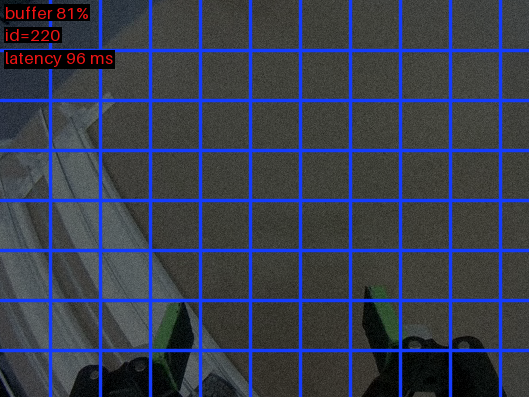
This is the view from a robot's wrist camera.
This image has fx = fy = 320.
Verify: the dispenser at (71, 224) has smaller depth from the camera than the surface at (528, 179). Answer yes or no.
No

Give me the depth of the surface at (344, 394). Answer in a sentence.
The depth is 0.216 meters.

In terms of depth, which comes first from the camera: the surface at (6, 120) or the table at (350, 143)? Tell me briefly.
Going with the table at (350, 143).

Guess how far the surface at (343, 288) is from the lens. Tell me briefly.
0.231 meters or so.

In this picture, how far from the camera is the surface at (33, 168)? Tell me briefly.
Looks like 0.292 meters.

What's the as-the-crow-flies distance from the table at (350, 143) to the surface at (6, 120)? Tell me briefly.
Roughly 1.545 meters.

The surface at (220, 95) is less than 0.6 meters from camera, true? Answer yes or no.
Yes

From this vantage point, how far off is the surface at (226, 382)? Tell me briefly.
Approximately 0.222 meters.

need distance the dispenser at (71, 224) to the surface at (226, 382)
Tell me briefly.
roughly 0.203 meters

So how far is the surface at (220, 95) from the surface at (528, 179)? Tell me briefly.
About 0.289 meters, straight-line.

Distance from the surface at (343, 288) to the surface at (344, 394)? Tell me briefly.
Roughly 0.089 meters in a straight line.

